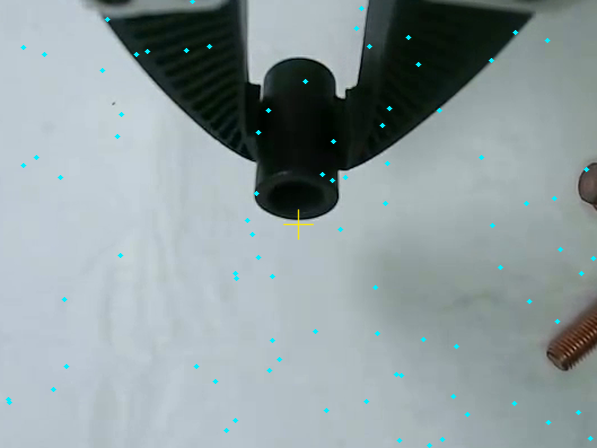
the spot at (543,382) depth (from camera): 17.8 centimeters
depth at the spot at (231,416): 17.2 centimeters
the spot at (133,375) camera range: 17.4 centimeters
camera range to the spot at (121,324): 17.7 centimeters
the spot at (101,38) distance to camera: 20.1 centimeters
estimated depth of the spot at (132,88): 19.7 centimeters
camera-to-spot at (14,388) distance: 17.1 centimeters
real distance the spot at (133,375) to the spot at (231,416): 3.6 centimeters
